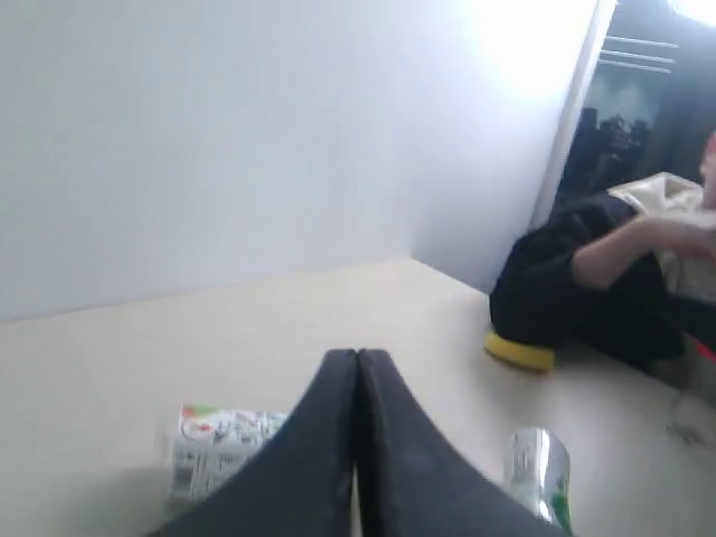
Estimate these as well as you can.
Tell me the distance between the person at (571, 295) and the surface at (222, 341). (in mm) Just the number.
487
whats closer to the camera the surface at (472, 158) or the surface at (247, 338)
surface at (247, 338)
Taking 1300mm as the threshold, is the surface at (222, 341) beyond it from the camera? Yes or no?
No.
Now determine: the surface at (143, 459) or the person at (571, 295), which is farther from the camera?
person at (571, 295)
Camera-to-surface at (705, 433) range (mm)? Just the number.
756
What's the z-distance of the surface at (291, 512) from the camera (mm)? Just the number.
62
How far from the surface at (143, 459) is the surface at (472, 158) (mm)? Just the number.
915
